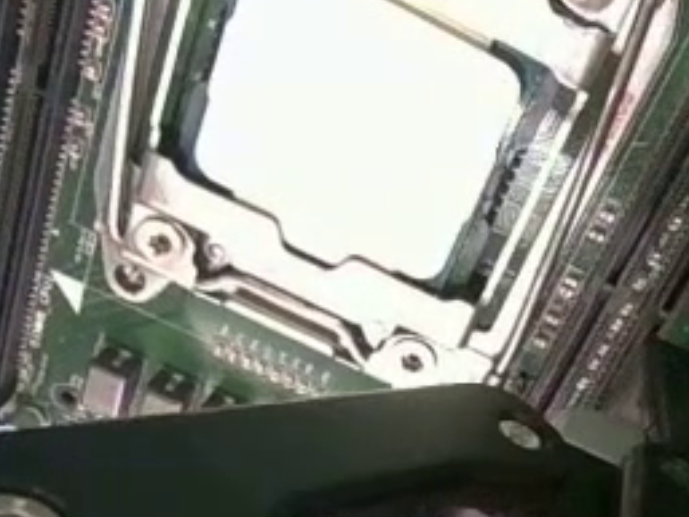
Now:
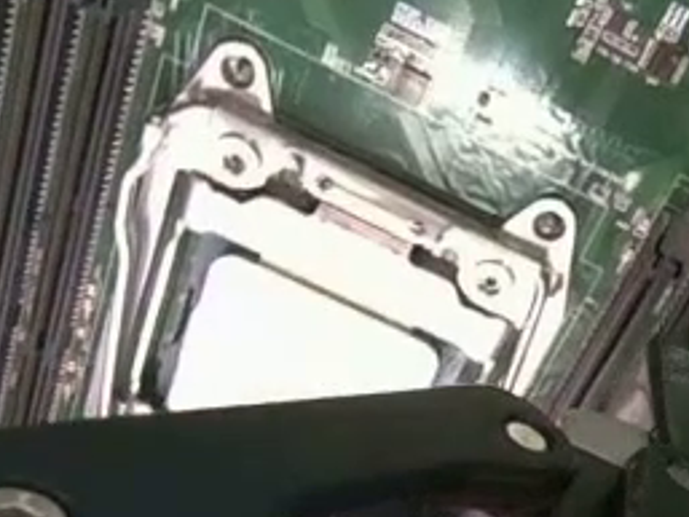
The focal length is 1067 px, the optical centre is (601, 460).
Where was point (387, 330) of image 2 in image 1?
[459, 46]
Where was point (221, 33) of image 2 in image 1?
out of view
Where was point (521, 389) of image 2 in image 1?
[617, 135]
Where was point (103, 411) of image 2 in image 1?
[115, 173]
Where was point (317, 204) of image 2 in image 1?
out of view
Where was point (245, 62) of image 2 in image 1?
out of view
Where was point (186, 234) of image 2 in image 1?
out of view
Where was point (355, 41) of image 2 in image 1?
out of view
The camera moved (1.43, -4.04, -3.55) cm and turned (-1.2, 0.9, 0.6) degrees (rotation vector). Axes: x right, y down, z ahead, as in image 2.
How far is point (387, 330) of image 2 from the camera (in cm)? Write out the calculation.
Match in image 1: (459, 46)
Lens distortion: small
Without the rotation = (459, 46) rotated by (1.2, -0.9, -0.6) degrees = (436, 21)
Parallax in y = 21 − 330 = -309 px
Pixels from centre = 21 − 460 = -439 px
Depth = (focal length × move down − pixels from centre × move ahead) ÷ parallax = (1067 × (-4.04) − (-439) × (-3.55)) ÷ (-309) = (-4310.68 − 1558.45) ÷ (-309) = -5869.13 ÷ (-309) = 19.0 cm
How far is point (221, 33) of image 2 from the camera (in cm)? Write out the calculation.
Match in image 1: out of view, so can't triangulate
Estimated depth ≈ 16.8 cm
